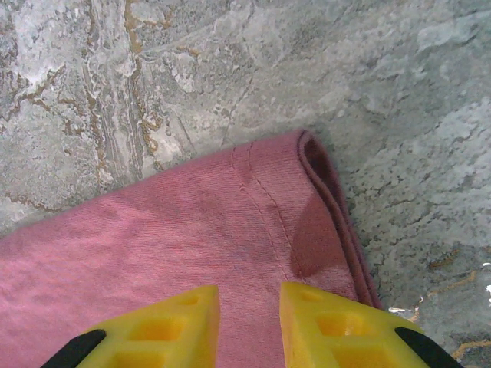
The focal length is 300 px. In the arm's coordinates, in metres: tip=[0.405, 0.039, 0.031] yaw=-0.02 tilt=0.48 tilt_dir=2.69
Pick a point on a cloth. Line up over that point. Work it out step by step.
Cloth: at (244, 218)
Where the gripper would land: (261, 281)
Offset right in the picture ≈ -0.004 m
Offset up in the picture ≈ 0.023 m
Picture right, in the arm's axes = (cos(yaw), sin(yaw)) = (cos(-0.02), sin(-0.02)) = (1.000, -0.020)
Picture up, in the arm's axes = (-sin(yaw), cos(yaw)) = (0.020, 1.000)
Move = offset right * picture right + offset up * picture up = -0.004 * (1.000, -0.020) + 0.023 * (0.020, 1.000) = (-0.004, 0.023) m
New position = tip + move = (0.405, 0.039) + (-0.004, 0.023) = (0.401, 0.062) m
Length of the move = sqrt((-0.004)^2 + 0.023^2) = 0.023 m
Lined up already (within 0.02 m)? 0.023 >= 0.02, so no
